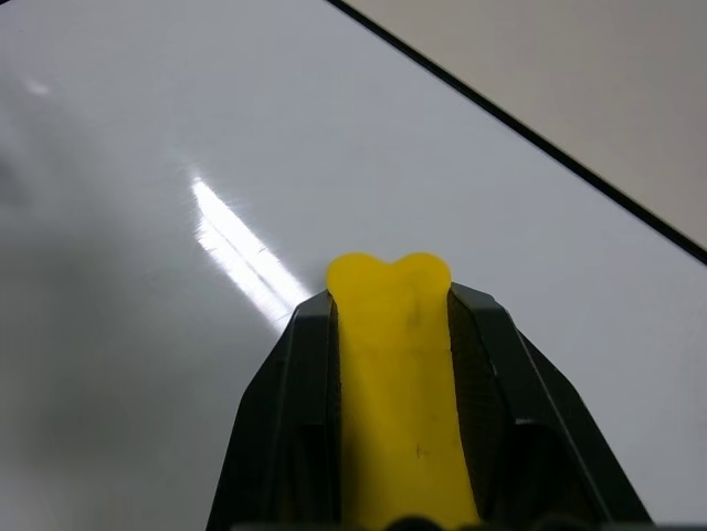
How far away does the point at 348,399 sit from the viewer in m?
0.09

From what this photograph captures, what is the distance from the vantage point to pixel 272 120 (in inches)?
5.70

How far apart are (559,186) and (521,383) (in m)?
0.09

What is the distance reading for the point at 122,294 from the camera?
0.394 ft

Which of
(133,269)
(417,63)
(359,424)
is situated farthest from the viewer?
(417,63)

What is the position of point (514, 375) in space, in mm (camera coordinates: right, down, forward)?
(26, 17, 67)

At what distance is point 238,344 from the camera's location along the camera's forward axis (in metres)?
0.12

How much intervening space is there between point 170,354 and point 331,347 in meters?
0.06

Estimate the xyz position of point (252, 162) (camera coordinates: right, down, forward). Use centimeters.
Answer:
(-3.0, -3.3, 13.8)

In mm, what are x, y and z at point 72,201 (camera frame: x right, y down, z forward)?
(-83, -19, 131)

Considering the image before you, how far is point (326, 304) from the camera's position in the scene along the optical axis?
0.302ft

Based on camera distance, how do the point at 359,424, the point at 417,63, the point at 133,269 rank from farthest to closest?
the point at 417,63
the point at 133,269
the point at 359,424

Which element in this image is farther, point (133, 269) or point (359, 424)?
point (133, 269)

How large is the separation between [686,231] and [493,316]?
0.10m

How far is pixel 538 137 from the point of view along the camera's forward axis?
0.477 feet

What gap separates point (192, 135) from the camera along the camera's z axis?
14.2cm

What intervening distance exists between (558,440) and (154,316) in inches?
3.97

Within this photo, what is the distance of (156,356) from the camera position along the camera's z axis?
11.4cm

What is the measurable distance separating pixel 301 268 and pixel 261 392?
60mm

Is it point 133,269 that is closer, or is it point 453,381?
point 453,381

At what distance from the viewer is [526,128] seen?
14.7cm

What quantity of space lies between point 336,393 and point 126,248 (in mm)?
86
